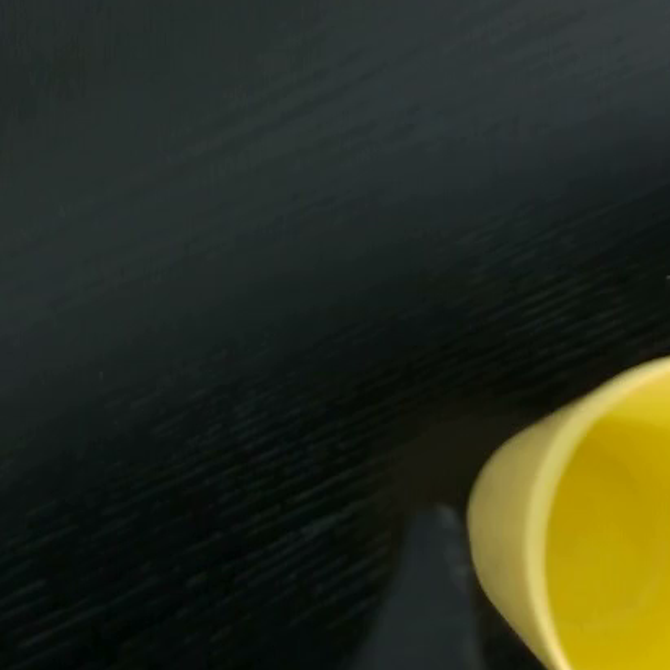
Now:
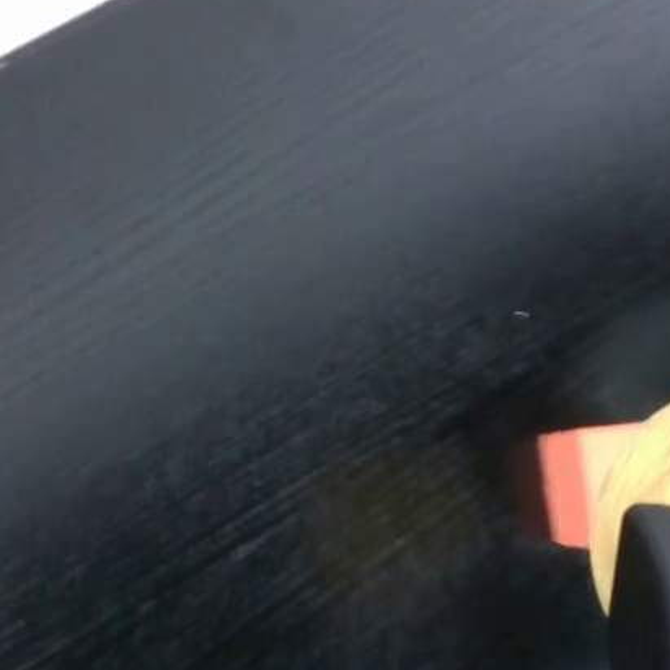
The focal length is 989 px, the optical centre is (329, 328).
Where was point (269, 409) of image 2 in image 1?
[364, 358]
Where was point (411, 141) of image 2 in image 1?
[562, 56]
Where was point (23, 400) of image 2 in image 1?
[69, 312]
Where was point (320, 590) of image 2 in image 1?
[406, 584]
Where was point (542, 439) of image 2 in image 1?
out of view
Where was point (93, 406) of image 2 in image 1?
[153, 330]
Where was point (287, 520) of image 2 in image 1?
[374, 494]
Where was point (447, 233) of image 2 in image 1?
[595, 171]
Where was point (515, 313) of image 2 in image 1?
out of view
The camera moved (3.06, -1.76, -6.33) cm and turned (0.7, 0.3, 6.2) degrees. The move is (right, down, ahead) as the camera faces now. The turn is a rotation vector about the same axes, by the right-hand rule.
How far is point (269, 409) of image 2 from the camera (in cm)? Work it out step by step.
Match in image 1: (364, 358)
Lens distortion: small
With the camera's turn undone = (364, 358) rotated by (-0.7, -0.3, -6.2) degrees = (363, 366)
Disparity in x = 363 - 269 = 94 px
Pixels from centre = 363 - 329 = 34 px
Depth = (focal length × move right - pixels from centre × move ahead) / disparity = (989 × 3.06 - 34 × (-6.33)) / 94 = (3026.34 - (-215.22)) / 94 = 3241.56 / 94 = 34.5 cm
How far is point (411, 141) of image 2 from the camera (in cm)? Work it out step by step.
Match in image 1: (562, 56)
Lens distortion: small
With the camera's turn undone = (562, 56) rotated by (-0.7, -0.3, -6.2) degrees = (526, 46)
Disparity in x = 526 - 411 = 115 px
Pixels from centre = 526 - 329 = 197 px
Depth = (focal length × move right - pixels from centre × move ahead) / disparity = (989 × 3.06 - 197 × (-6.33)) / 115 = (3026.34 - (-1247.01)) / 115 = 4273.35 / 115 = 37.2 cm
